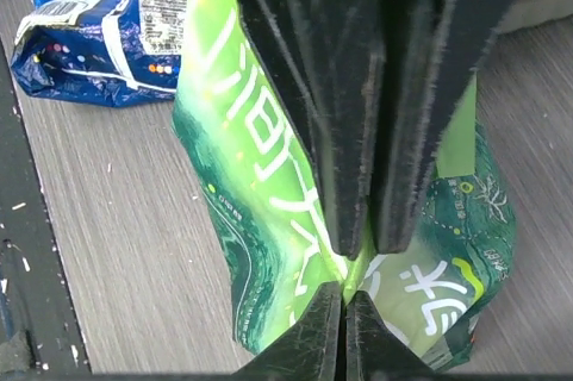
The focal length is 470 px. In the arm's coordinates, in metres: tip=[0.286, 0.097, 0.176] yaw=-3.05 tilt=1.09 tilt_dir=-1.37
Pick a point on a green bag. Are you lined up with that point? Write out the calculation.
Green bag: pixel (430, 289)
Going straight down, the gripper lands at: (343, 298)
Gap right in the picture: about 0.027 m
Gap up in the picture: about 0.005 m
Picture right, in the arm's axes = (cos(yaw), sin(yaw)) = (cos(-3.05), sin(-3.05)) = (-0.996, -0.091)
Picture up, in the arm's axes = (-sin(yaw), cos(yaw)) = (0.091, -0.996)
Move = gap right * picture right + gap up * picture up = 0.027 * (-0.996, -0.091) + 0.005 * (0.091, -0.996) = (-0.026, -0.007) m
Target = tip + move = (0.286, 0.097) + (-0.026, -0.007) = (0.260, 0.090) m
Distance to move = sqrt((-0.026)^2 + (-0.007)^2) = 0.027 m
Lined up (within 0.02 m)? 0.027 >= 0.02, so no
